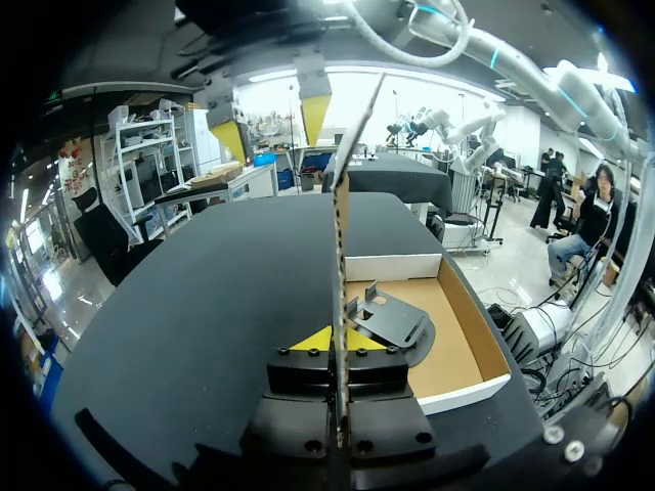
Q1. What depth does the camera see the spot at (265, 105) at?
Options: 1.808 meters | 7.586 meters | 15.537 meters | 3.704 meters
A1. 3.704 meters

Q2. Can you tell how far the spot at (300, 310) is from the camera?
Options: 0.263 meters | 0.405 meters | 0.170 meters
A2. 0.263 meters

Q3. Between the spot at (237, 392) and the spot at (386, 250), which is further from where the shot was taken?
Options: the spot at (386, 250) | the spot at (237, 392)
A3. the spot at (386, 250)

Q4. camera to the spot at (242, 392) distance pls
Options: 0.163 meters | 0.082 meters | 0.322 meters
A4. 0.163 meters

